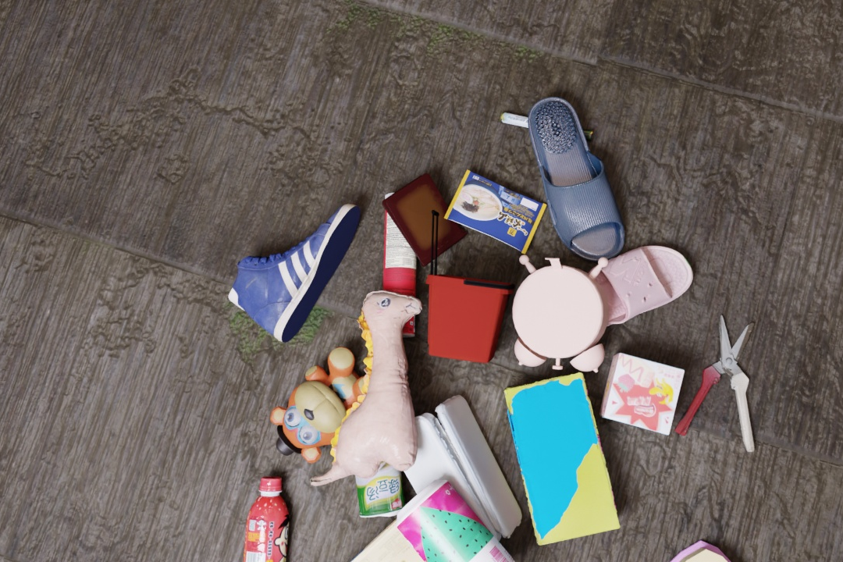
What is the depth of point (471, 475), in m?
0.961
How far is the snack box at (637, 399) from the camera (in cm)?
101.7
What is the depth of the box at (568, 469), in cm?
101.7
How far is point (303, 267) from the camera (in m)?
1.042
